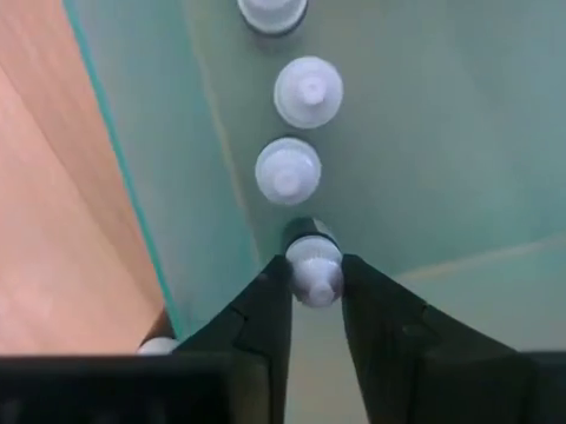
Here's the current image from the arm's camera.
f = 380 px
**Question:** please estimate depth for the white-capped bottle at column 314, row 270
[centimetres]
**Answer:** 10.2

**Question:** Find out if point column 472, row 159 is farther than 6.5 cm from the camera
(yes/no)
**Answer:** Yes

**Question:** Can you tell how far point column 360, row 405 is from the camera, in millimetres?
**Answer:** 154

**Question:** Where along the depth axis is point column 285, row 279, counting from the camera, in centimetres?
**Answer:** 9.1

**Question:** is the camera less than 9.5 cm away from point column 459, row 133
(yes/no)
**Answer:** No

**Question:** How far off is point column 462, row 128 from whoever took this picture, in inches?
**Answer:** 5.0

